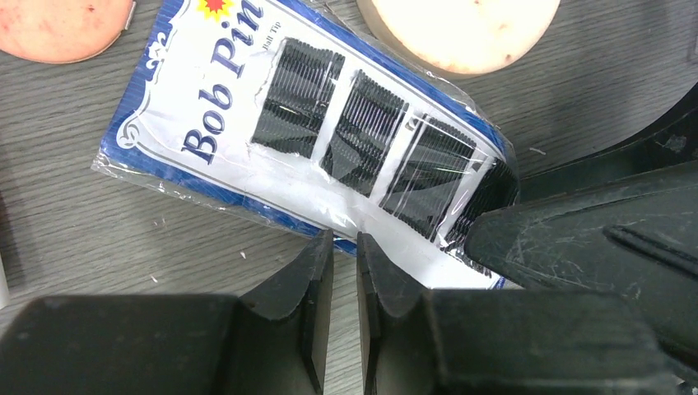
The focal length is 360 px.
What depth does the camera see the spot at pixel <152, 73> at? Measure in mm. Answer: I'd estimate 121 mm.
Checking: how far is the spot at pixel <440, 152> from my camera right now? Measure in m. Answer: I'd estimate 0.143 m.
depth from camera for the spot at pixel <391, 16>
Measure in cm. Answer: The depth is 13.0 cm.
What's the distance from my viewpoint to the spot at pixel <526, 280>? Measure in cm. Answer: Roughly 9.6 cm.
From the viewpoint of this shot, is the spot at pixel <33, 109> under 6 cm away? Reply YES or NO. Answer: NO
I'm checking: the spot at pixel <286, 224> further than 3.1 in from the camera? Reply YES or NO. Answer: YES
